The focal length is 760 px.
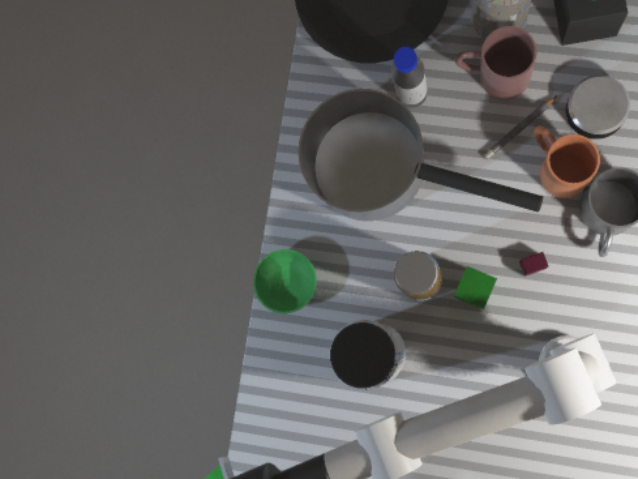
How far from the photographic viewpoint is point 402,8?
1135 mm

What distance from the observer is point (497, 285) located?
1.059 m

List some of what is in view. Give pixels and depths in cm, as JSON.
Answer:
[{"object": "pot", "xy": [379, 158], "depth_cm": 111.2}, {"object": "mug", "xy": [505, 60], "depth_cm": 109.6}, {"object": "block", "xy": [534, 264], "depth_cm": 102.0}, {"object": "can", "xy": [598, 107], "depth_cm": 103.1}]

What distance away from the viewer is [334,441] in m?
1.073

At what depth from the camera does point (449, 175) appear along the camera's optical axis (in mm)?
990

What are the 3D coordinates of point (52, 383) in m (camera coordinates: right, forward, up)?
(-0.725, 2.132, -0.395)

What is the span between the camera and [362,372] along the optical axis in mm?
929

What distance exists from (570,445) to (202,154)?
4.622ft

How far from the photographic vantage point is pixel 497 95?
1.082 meters

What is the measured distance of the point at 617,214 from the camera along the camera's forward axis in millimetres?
1036

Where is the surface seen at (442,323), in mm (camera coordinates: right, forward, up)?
(177, 1066, -120)

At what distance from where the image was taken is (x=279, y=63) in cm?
213.3
